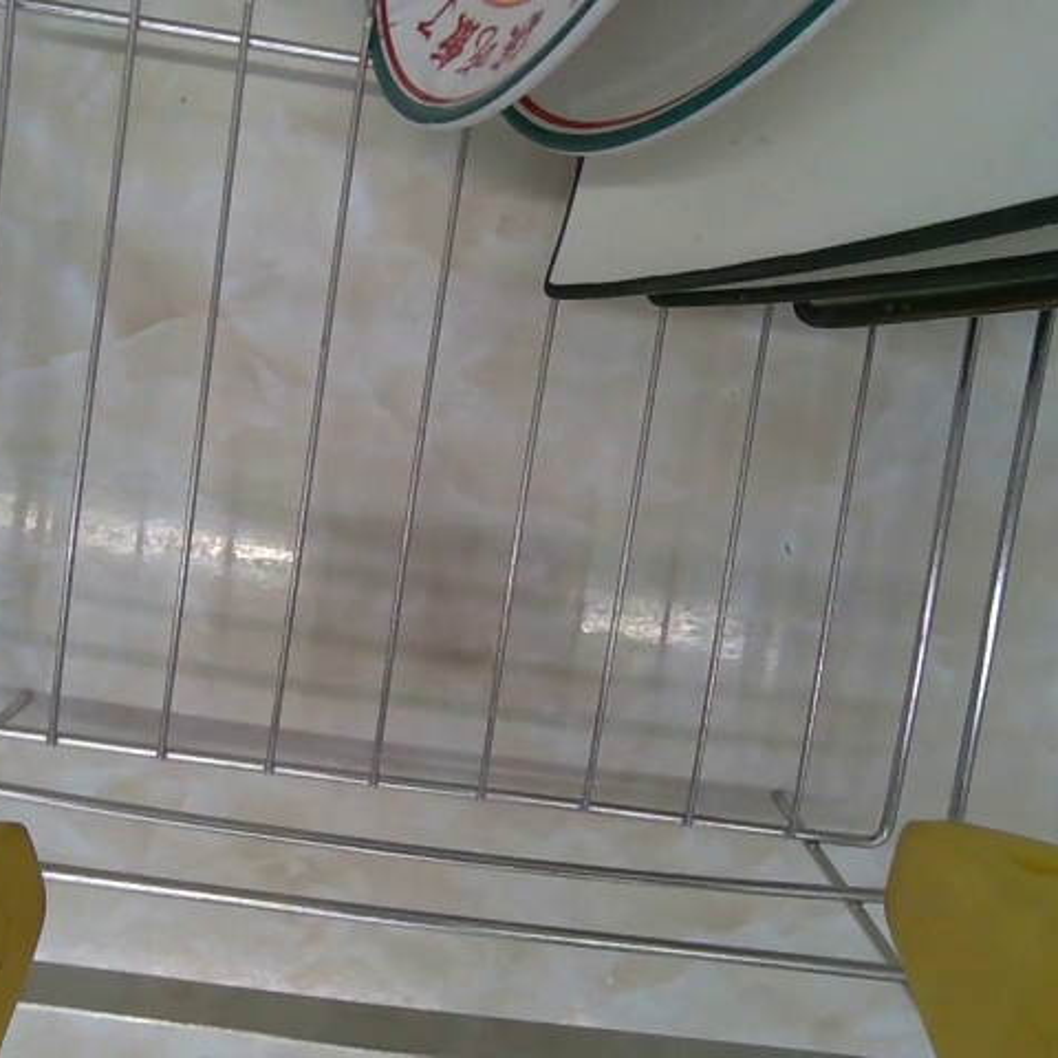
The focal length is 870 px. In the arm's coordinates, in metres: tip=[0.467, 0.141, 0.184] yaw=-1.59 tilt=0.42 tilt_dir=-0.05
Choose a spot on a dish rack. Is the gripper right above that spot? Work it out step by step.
Dish rack: pixel (47, 715)
Spot straight below the gripper: (452, 637)
Error right in the image ~ -0.123 m
Error up in the image ~ -0.023 m
Image right, in the arm's axes = (cos(yaw), sin(yaw)) = (cos(-1.59), sin(-1.59)) = (-0.019, -1.000)
Image up, in the arm's axes = (-sin(yaw), cos(yaw)) = (1.000, -0.019)
Move = error right * image right + error up * image up = -0.123 * (-0.019, -1.000) + (-0.023) * (1.000, -0.019) = (-0.021, 0.123) m
Goal = tip + move = (0.467, 0.141) + (-0.021, 0.123) = (0.446, 0.264) m
Length of the move = sqrt((-0.021)**2 + 0.123**2) = 0.125 m
Lined up (within 0.02 m)? 0.125 >= 0.02, so no
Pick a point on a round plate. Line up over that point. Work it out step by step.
Round plate: pixel (452, 60)
Spot straight below the gripper: (452, 637)
Error right in the image ~ -0.001 m
Error up in the image ~ 0.141 m
Image right, in the arm's axes = (cos(yaw), sin(yaw)) = (cos(-1.59), sin(-1.59)) = (-0.019, -1.000)
Image up, in the arm's axes = (-sin(yaw), cos(yaw)) = (1.000, -0.019)
Move = error right * image right + error up * image up = -0.001 * (-0.019, -1.000) + 0.141 * (1.000, -0.019) = (0.141, -0.002) m
Goal = tip + move = (0.467, 0.141) + (0.141, -0.002) = (0.608, 0.139) m
Length of the move = sqrt(0.141**2 + (-0.002)**2) = 0.141 m
Lined up before the move (within 0.02 m)? 0.141 >= 0.02, so no
